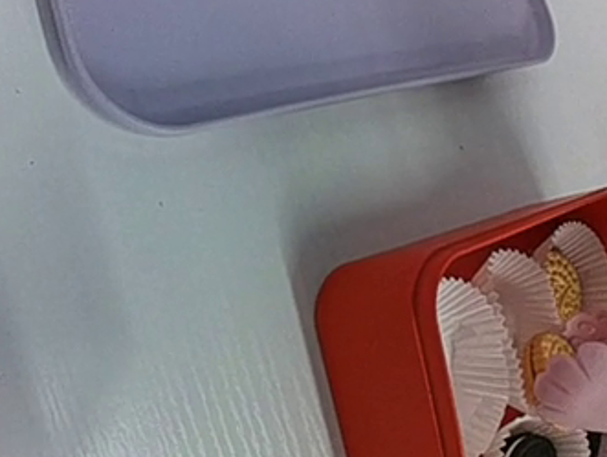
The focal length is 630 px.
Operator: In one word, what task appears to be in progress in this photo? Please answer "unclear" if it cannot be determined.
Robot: Unclear
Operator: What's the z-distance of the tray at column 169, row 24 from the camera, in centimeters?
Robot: 21.5
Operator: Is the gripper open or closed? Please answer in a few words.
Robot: No gripper is visible.
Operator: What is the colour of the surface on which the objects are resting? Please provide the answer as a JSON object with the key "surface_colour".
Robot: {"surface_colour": "white"}
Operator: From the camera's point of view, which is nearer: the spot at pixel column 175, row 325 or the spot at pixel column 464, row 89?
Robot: spot at pixel column 175, row 325
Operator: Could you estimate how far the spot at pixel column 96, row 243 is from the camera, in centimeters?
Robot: 19.1
